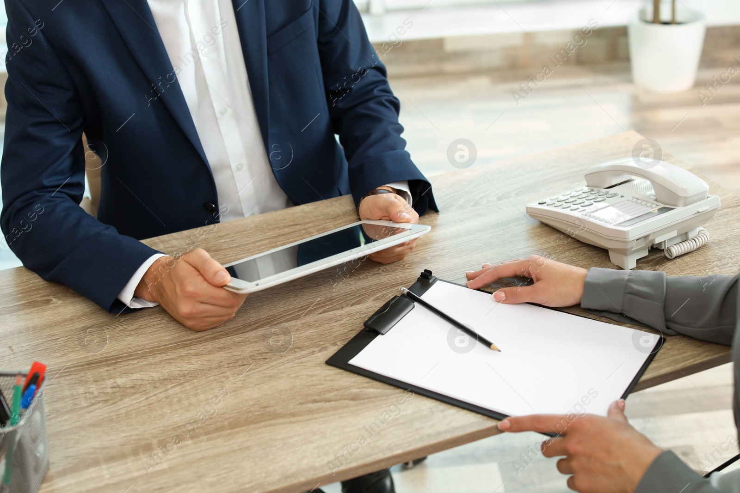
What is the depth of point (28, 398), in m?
0.766
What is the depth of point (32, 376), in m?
0.774
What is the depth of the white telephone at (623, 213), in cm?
113.2
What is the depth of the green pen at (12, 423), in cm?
75.1
